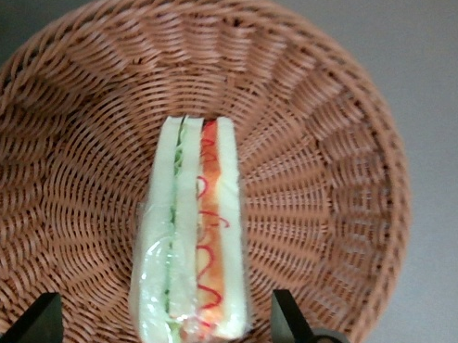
Q1. How far must the end effector move forward until its tips are level with the basket seen at x=56, y=155?
A. 7.5 centimeters
B. 22.5 centimeters
C. 15.6 centimeters
D. 10.8 centimeters
A1. D

Q2. Relative to my fingertips, how far to the side is the basket seen at x=56, y=155?
A. 10.4 centimeters right
B. 10.4 centimeters left
A2. B

